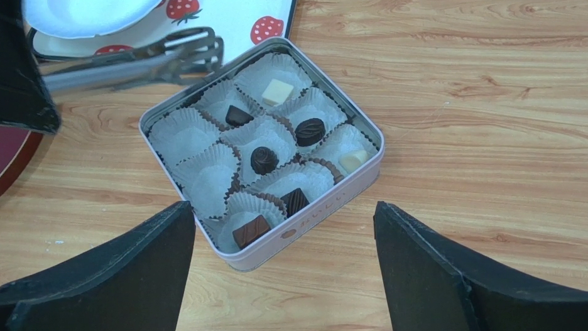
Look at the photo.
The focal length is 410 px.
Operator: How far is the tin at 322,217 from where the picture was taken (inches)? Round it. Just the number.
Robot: 15
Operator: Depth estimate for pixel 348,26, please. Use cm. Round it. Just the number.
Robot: 51
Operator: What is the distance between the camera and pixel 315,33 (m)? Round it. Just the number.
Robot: 0.51
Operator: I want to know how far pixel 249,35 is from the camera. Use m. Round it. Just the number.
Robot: 0.51
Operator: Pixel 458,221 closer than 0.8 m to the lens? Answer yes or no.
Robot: yes
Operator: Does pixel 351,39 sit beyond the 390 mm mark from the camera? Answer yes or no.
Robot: yes
